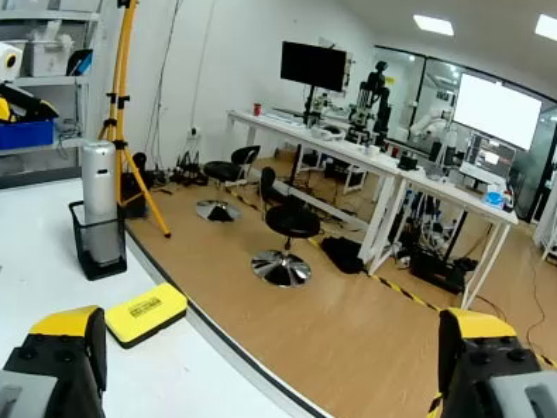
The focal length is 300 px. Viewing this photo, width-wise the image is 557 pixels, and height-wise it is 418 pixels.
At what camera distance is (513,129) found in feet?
4.75

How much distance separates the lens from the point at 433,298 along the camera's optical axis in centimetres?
180.4

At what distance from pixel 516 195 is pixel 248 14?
17.956ft

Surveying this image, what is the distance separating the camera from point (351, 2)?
3.70 m

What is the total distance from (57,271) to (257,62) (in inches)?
132.62

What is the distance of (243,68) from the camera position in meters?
3.07

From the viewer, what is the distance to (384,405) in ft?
3.38

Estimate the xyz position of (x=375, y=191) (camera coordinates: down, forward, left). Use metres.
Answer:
(-0.222, 3.814, -1.297)

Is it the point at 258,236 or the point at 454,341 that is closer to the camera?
the point at 454,341

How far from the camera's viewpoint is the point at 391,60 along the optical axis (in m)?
5.12

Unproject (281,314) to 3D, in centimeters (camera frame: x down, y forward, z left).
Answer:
(55.1, 149.0, -1.6)

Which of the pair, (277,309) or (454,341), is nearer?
(454,341)

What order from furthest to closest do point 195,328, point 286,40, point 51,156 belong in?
point 286,40, point 51,156, point 195,328

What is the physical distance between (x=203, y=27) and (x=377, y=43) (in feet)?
13.94

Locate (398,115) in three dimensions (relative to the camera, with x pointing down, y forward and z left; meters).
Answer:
(-1.836, 5.394, -2.412)

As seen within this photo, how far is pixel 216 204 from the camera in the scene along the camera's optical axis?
244.0 cm

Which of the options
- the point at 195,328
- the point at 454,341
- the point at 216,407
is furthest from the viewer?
the point at 195,328

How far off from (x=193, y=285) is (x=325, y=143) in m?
1.24

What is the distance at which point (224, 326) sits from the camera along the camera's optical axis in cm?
132.9

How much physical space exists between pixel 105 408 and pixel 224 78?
10.494ft

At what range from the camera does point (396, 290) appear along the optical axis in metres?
1.84

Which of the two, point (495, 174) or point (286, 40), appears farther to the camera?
point (286, 40)

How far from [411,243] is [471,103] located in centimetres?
129.3
